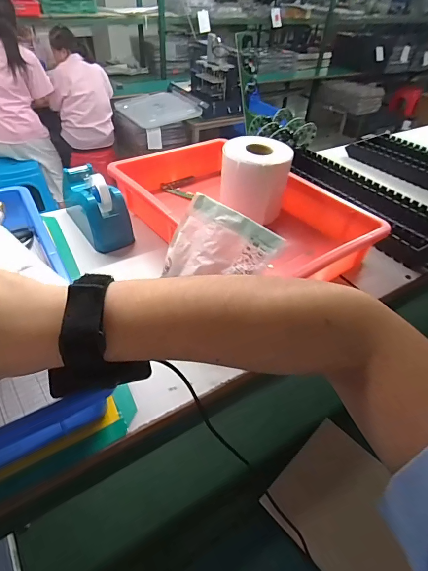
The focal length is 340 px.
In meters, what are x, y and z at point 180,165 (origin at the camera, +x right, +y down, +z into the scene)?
(-0.062, -0.221, 0.628)

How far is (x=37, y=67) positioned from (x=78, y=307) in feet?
8.441

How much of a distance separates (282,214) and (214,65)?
2.329 metres

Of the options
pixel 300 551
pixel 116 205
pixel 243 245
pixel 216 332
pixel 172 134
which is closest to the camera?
pixel 216 332

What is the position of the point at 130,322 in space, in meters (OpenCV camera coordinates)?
(-0.050, 0.022, 0.209)

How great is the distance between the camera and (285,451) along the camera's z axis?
600 mm

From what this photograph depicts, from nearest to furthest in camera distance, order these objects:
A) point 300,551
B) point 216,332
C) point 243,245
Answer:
1. point 216,332
2. point 243,245
3. point 300,551

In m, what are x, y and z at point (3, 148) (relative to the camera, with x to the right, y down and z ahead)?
(-1.391, -0.907, 2.241)

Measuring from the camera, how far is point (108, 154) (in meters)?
2.561

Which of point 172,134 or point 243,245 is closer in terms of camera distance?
point 243,245

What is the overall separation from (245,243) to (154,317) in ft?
0.605

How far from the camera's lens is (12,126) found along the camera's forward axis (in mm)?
2103

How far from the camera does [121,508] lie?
60.3 cm

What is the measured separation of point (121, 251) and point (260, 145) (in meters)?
0.264

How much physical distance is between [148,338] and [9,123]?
2472mm

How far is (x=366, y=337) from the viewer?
0.224 meters

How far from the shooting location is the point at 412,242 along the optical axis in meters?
0.504

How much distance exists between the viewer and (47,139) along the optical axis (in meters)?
2.448

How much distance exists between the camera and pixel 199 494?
62.3 centimetres

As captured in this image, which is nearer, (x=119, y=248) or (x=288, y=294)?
(x=288, y=294)

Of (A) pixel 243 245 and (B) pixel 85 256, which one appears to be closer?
(A) pixel 243 245

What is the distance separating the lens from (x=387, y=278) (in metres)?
0.513

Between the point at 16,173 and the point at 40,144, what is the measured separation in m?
0.295
